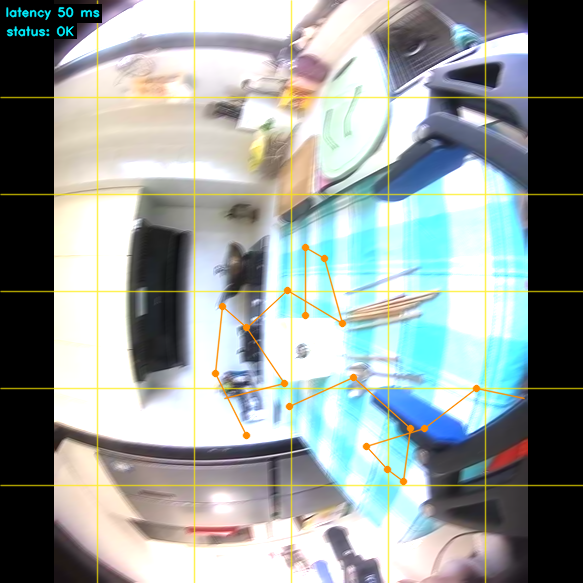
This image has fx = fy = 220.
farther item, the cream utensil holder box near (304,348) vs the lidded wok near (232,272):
lidded wok
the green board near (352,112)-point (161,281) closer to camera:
green board near (352,112)
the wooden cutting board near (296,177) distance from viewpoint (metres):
0.673
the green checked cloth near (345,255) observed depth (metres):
0.553
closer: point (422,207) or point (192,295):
point (422,207)
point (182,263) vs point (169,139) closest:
point (169,139)
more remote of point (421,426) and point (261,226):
point (261,226)
